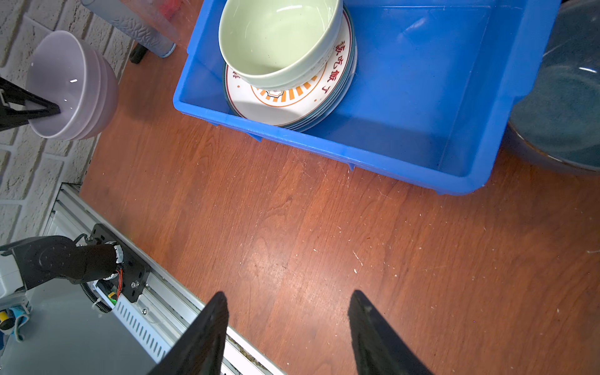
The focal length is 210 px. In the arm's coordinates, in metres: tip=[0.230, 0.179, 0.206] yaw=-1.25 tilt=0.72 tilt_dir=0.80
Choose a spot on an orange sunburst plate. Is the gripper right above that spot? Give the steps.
Orange sunburst plate: at (292, 101)
Spot straight below the gripper: (342, 246)
Offset right in the image ≈ -0.057 m
Offset up in the image ≈ 0.190 m
Image right, in the arm's axes = (cos(yaw), sin(yaw)) = (cos(-1.25), sin(-1.25)) = (0.315, -0.949)
Image up, in the arm's axes = (-sin(yaw), cos(yaw)) = (0.949, 0.315)
Move = offset right · image right + offset up · image up = -0.057 · (0.315, -0.949) + 0.190 · (0.949, 0.315) = (0.162, 0.114) m
New position = tip + move = (0.230, 0.179) + (0.162, 0.114) = (0.392, 0.293) m
Length of the move = √(0.162² + 0.114²) = 0.198 m
Lined up (within 0.02 m)? 0.198 ≥ 0.02, so no
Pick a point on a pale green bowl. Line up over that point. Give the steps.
Pale green bowl: at (276, 35)
Spot straight below the gripper: (342, 246)
Offset right in the image ≈ -0.073 m
Offset up in the image ≈ 0.277 m
Image right, in the arm's axes = (cos(yaw), sin(yaw)) = (cos(-1.25), sin(-1.25)) = (0.315, -0.949)
Image up, in the arm's axes = (-sin(yaw), cos(yaw)) = (0.949, 0.315)
Move = offset right · image right + offset up · image up = -0.073 · (0.315, -0.949) + 0.277 · (0.949, 0.315) = (0.240, 0.157) m
New position = tip + move = (0.230, 0.179) + (0.240, 0.157) = (0.470, 0.336) m
Length of the move = √(0.240² + 0.157²) = 0.287 m
Lined up before the move (within 0.02 m)? 0.287 ≥ 0.02, so no
